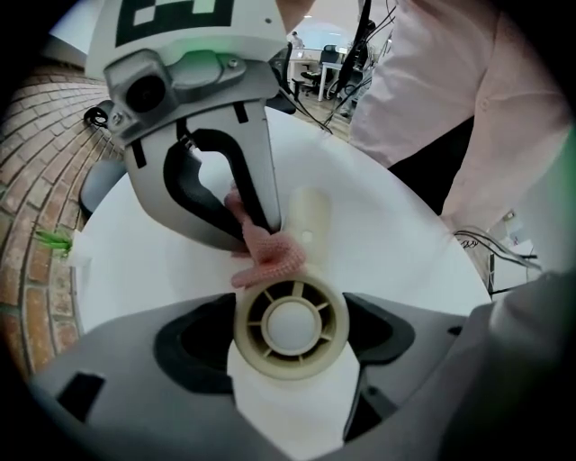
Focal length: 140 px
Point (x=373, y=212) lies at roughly 0.149 m from the camera.
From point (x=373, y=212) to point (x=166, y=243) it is 0.252 m.
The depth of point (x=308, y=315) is 0.075 m.
